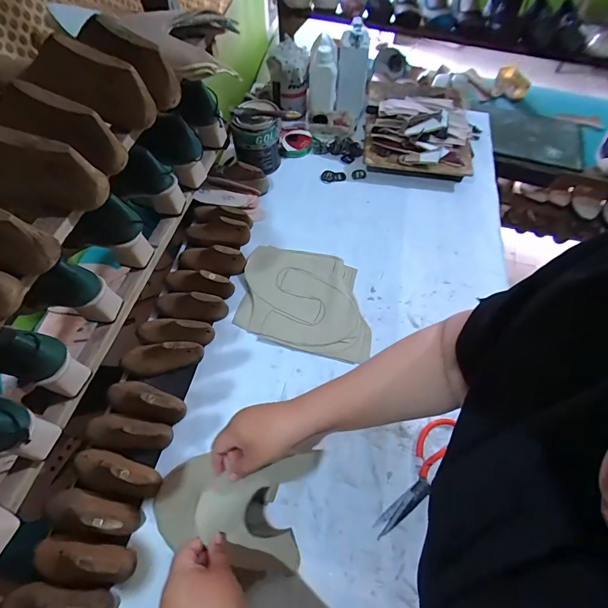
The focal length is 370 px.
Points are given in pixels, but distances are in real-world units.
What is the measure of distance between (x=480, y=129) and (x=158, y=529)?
1.148 meters

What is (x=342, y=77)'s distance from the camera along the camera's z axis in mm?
950

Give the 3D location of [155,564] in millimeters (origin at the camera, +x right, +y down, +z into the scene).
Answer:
(-206, 361, 508)

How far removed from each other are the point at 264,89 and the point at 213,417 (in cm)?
86.5

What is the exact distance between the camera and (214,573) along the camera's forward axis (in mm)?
393

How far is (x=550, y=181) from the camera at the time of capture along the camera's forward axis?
1259 mm

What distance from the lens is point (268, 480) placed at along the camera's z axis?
505 mm

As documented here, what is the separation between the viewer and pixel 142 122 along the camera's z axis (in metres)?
0.496

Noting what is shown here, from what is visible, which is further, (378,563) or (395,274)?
(395,274)

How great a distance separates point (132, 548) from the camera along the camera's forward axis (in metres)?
0.513

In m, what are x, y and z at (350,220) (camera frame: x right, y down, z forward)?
(0.110, -0.196, 0.859)

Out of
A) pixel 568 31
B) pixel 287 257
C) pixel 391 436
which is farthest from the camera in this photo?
pixel 568 31

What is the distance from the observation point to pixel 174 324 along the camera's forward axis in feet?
2.079

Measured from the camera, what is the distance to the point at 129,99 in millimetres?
469

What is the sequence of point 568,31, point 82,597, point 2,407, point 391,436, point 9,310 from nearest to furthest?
1. point 9,310
2. point 2,407
3. point 82,597
4. point 391,436
5. point 568,31

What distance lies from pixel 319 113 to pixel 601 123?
1.024 m

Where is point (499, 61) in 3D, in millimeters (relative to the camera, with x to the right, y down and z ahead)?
(907, -1123, 1698)

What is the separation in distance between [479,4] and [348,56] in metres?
0.448

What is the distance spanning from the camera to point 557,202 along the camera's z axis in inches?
53.74

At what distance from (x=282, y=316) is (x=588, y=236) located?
1.479 metres

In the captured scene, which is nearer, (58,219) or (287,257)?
(58,219)

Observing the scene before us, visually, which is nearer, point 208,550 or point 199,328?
point 208,550

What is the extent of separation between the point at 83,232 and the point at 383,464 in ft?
1.963
